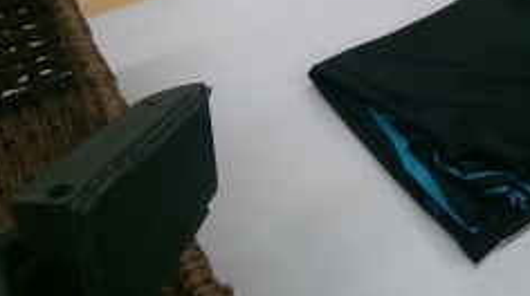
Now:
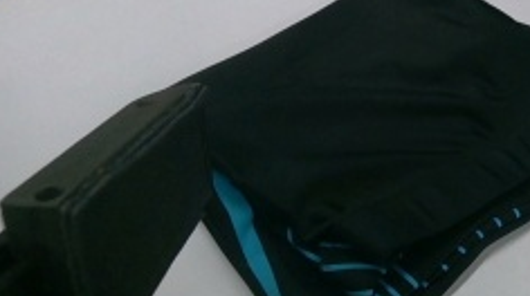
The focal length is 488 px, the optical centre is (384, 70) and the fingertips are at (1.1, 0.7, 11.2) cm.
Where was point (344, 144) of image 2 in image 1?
[472, 99]
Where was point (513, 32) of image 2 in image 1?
out of view
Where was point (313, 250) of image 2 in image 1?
[456, 167]
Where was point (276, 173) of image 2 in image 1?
[427, 113]
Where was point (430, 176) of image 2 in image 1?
out of view
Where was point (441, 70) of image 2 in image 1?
out of view
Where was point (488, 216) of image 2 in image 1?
out of view
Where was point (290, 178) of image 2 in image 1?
[438, 116]
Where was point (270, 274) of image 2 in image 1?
[429, 178]
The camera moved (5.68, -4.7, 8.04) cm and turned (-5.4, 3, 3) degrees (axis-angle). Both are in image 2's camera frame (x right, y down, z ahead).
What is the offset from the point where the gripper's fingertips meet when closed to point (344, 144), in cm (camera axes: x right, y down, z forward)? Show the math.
In image 1: (472, 99)
Lens distortion: small
Corrected for the turn = (472, 99) rotated by (5.4, -3, -3) degrees = (446, 49)
Disparity in x = 446 − 344 = 102 px
Pixels from centre = 446 − 384 = 62 px
Depth = (focal length × move right − pixels from centre × move ahead) ÷ disparity = (488 × 5.68 − 62 × 8.04) ÷ 102 = (2771.84 − 498.48) ÷ 102 = 2273.36 ÷ 102 = 22.3 cm
Right of the camera = (x − centre x) × depth ÷ focal length = (344 − 384) × 22.3 ÷ 488 = -1.8 cm
Down from the camera = (y − centre y) × depth ÷ focal length = (144 − 70) × 22.3 ÷ 488 = 3.4 cm
Offset = (right, down, depth) − fingertips = (-1.8, 3.4, 22.3) − (1.1, 0.7, 11.2) = (-2.9, 2.7, 11.1) cm
Between the fingers? no
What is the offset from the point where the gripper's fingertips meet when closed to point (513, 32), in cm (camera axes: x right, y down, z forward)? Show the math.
In image 1: out of view, so can't triangulate
Estimated depth ≈ 26.5 cm
Right of the camera = (x − centre x) × depth ÷ focal length = (513 − 384) × 26.5 ÷ 488 = 7.0 cm
Down from the camera = (y − centre y) × depth ÷ focal length = (32 − 70) × 26.5 ÷ 488 = -2.1 cm
Offset = (right, down, depth) − fingertips = (7.0, -2.1, 26.5) − (1.1, 0.7, 11.2) = (5.9, -2.8, 15.3) cm
Between the fingers? no
